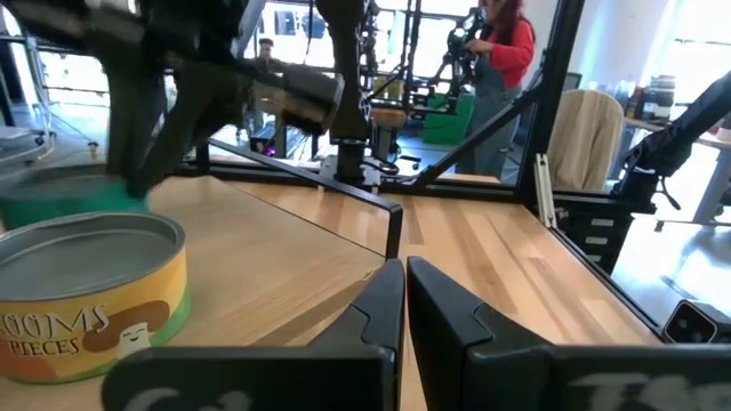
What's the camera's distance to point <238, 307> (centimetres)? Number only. 15.9
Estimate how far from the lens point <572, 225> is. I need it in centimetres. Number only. 76.9
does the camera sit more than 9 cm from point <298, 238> yes
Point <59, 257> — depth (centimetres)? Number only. 13.5
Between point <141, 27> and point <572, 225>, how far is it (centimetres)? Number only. 80.7
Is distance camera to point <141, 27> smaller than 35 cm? yes
